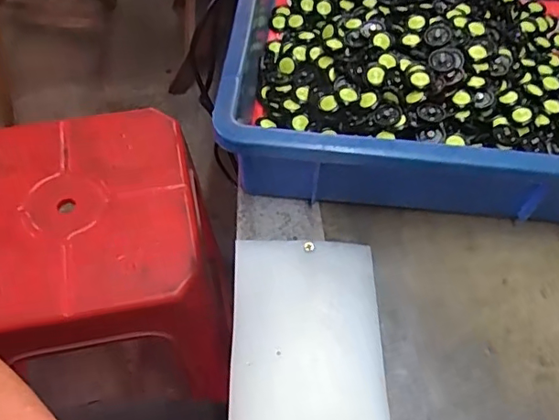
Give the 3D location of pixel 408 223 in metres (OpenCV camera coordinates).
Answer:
(0.092, 0.011, 0.391)

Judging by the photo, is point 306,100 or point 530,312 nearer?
point 530,312

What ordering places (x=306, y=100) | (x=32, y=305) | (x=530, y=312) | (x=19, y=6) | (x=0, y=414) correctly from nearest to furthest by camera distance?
(x=0, y=414) < (x=530, y=312) < (x=306, y=100) < (x=32, y=305) < (x=19, y=6)

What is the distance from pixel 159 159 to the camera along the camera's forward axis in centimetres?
62.9

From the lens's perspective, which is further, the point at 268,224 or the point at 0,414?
the point at 268,224

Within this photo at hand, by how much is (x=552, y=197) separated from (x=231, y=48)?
233mm

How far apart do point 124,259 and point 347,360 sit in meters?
0.306

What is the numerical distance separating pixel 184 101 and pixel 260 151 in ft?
3.491

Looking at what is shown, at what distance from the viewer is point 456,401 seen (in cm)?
32.3

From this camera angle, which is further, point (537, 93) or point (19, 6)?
point (19, 6)

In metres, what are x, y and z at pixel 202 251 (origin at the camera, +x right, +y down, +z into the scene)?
(-0.089, 0.048, 0.616)

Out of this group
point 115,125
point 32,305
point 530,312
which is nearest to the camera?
point 530,312

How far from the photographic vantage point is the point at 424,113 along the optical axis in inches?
15.42

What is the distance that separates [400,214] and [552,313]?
119 mm

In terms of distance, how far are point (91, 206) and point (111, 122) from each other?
11.9 cm

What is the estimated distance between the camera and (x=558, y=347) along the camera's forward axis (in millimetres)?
344

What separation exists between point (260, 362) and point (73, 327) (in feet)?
0.942

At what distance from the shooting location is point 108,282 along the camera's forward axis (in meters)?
0.540

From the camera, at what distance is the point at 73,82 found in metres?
1.410

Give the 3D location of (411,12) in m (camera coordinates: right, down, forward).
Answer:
(0.104, -0.156, 0.447)

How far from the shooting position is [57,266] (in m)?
0.549

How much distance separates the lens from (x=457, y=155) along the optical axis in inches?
13.01

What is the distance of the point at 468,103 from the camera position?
0.400 metres
